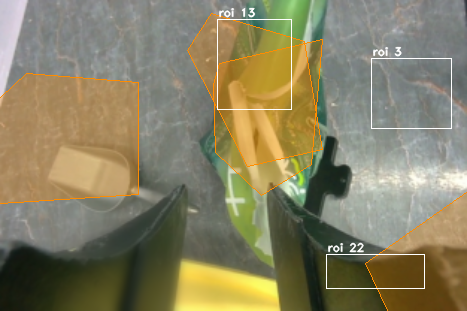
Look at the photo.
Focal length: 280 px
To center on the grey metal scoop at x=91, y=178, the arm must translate left.
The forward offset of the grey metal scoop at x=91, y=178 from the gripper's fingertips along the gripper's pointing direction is 5.8 inches.
